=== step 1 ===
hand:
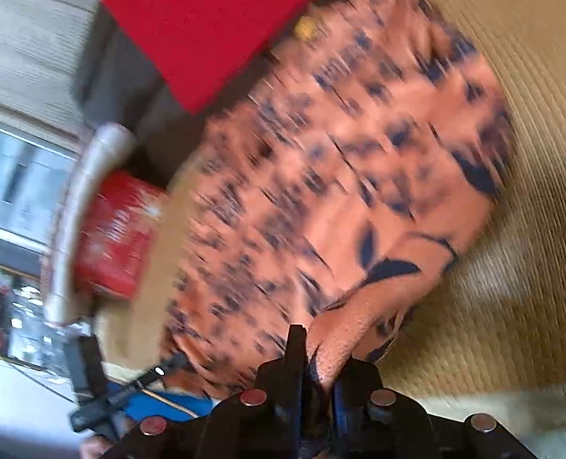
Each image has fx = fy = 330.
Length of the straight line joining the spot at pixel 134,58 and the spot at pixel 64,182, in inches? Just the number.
36.8
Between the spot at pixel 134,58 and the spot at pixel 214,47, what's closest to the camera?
spot at pixel 214,47
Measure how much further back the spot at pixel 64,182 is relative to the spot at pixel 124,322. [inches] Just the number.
18.3
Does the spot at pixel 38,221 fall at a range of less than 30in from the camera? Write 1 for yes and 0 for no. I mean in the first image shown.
0
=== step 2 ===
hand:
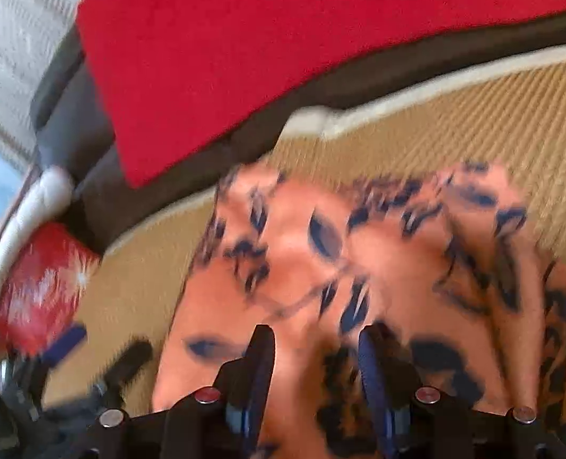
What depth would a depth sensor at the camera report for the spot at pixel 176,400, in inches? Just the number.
5.2
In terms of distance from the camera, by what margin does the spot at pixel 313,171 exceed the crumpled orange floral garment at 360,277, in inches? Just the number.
7.4
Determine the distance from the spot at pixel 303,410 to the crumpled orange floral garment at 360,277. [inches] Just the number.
2.5
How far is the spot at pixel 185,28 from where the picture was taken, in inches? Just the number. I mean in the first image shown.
21.3
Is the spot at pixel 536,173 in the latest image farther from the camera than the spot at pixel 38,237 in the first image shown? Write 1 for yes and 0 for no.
0
